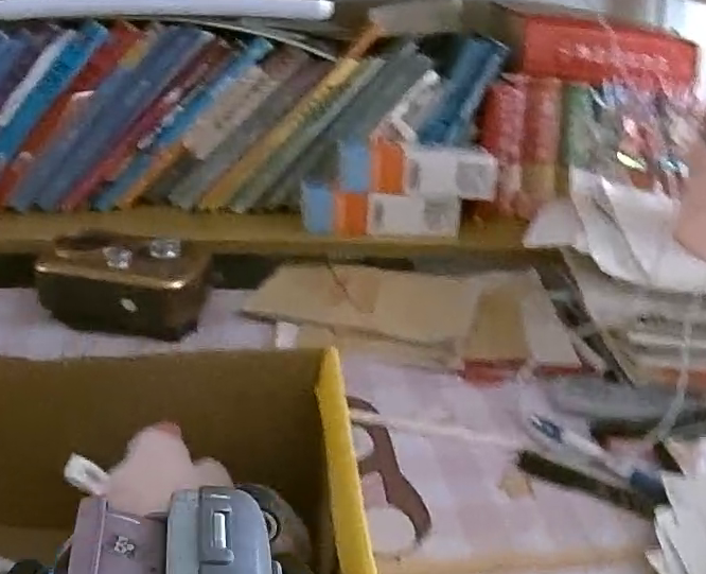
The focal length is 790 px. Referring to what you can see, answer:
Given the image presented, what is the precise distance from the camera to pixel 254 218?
753 millimetres

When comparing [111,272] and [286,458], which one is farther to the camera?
[111,272]

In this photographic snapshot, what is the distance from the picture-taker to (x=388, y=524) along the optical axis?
0.43m

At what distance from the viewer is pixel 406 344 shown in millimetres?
615

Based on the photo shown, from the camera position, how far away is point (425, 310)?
0.66 metres

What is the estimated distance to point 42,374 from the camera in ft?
1.15

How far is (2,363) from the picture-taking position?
34.6cm

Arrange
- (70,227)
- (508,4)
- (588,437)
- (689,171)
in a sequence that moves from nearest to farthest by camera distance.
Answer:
(588,437)
(689,171)
(70,227)
(508,4)

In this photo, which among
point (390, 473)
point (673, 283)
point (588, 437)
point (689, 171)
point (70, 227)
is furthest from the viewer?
point (70, 227)

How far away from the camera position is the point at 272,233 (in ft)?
2.38

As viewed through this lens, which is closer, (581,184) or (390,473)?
(390,473)

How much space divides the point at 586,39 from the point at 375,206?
0.951ft

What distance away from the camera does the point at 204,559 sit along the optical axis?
4.16 inches

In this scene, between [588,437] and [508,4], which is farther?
[508,4]

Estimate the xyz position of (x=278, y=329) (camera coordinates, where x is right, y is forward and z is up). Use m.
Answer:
(-0.059, 0.627, -0.034)

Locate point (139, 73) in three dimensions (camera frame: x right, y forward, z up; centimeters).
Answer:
(-18.9, 69.9, 20.1)

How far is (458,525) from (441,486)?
34mm

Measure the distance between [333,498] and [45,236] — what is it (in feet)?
1.62

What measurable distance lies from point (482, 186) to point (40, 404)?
490 millimetres

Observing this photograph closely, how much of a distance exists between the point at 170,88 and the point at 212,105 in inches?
1.67

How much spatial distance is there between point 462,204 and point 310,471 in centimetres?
43.9

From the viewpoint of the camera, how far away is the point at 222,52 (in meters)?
0.70

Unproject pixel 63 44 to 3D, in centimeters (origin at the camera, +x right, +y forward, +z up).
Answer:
(-25.6, 67.5, 23.1)
